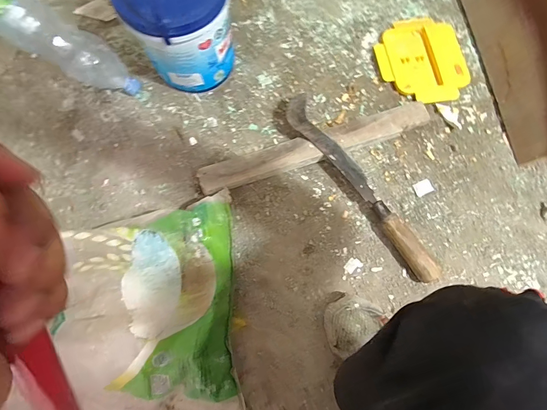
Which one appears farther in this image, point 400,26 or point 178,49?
point 400,26

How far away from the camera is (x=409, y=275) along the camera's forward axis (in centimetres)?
60.0

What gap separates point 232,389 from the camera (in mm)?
518

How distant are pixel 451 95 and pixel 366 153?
231mm

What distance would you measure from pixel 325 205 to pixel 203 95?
1.140 feet

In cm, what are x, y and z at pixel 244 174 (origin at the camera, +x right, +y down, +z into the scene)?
(-5.3, -5.7, 62.8)

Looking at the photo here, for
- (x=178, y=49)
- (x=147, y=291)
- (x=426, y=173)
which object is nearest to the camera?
(x=147, y=291)

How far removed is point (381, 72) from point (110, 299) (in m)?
0.666

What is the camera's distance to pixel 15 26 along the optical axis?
1.879ft

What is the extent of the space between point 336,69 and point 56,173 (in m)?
0.608

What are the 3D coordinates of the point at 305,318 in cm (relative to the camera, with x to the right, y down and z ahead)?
(5.9, 20.4, 59.5)

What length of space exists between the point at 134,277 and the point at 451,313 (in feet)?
1.570

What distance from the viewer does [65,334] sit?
503 millimetres

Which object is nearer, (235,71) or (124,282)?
(124,282)

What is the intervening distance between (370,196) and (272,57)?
14.85 inches

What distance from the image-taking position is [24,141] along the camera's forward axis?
0.691 metres

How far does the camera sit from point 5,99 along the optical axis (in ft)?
2.361

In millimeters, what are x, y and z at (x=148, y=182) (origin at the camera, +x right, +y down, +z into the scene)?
(-241, -44, 668)

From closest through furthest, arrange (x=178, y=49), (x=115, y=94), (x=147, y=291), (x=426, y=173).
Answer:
(x=147, y=291) → (x=178, y=49) → (x=426, y=173) → (x=115, y=94)

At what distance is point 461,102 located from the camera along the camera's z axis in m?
0.693

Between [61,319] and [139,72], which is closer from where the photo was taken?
[61,319]

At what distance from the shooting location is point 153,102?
0.714m

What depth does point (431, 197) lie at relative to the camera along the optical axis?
636mm
